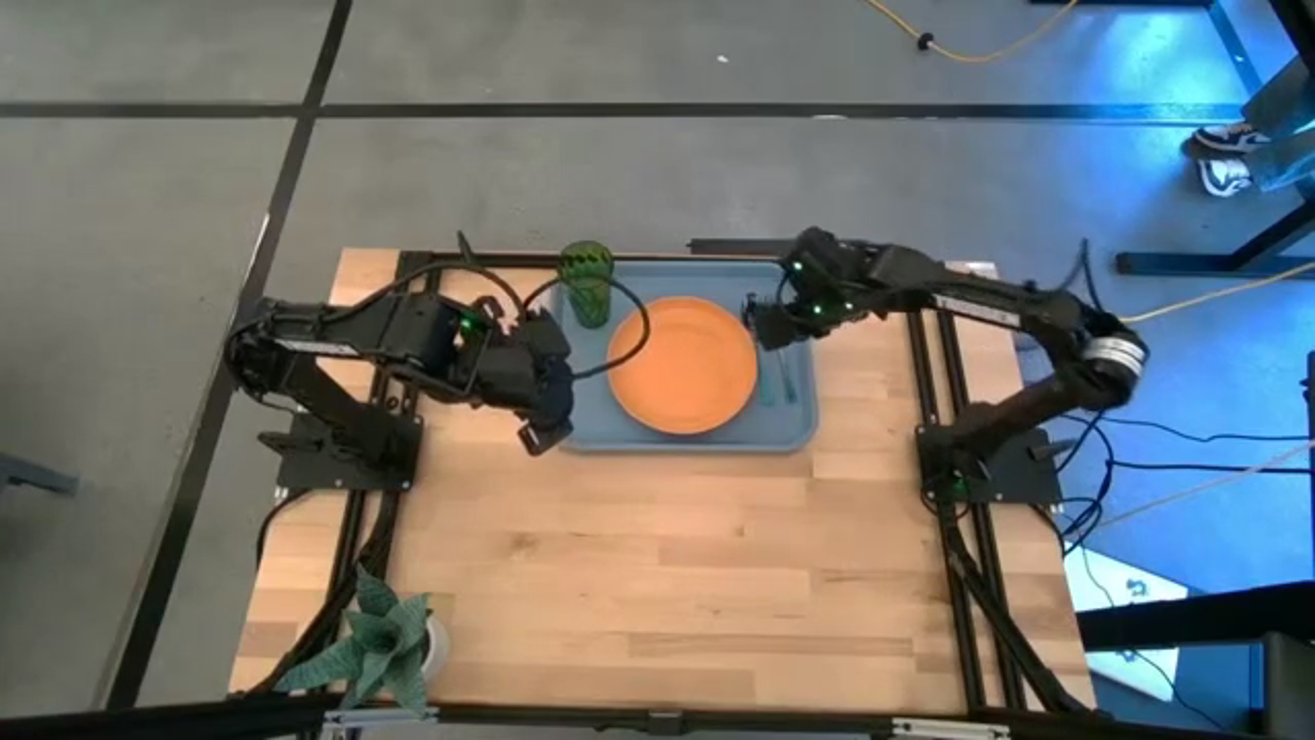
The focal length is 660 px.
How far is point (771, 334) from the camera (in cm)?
91.0
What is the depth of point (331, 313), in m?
0.586
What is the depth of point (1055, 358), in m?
0.694
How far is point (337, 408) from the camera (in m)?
0.823
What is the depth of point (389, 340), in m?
0.534
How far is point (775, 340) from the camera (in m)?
0.910
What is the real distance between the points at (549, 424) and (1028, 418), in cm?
59.3
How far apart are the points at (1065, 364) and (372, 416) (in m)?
0.855
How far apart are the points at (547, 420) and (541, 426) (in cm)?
1.0
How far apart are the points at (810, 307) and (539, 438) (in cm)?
43.8
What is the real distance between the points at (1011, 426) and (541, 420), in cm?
60.7
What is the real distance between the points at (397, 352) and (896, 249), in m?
0.576
